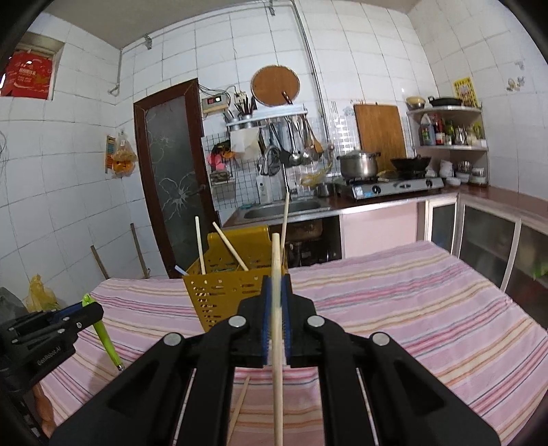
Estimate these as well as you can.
1. Which has the lower depth value, pixel (332,149) or the upright wooden chopstick @ (276,260)?
the upright wooden chopstick @ (276,260)
2. Depth to pixel (189,223), please. Roughly is fine.
1.67 m
3. Tell me if pixel (395,154) is nearer to the camera than 0.6 m. True or false?
false
4. Say the depth of pixel (226,227). Roughly is fine.
1.04 m
5. Estimate depth: pixel (430,313). Roughly is fine.
0.25 m
6. Could you work out the distance between pixel (362,197) and the upright wooden chopstick @ (276,260)? Roughly is fine.
1.07 m
7. For this image, is the camera closer to pixel (362,197) or not, when compared with pixel (138,283)? True or false?
false
8. Please determine how far apart pixel (226,227) and pixel (138,283) are. Roughly is fine.
0.57 m
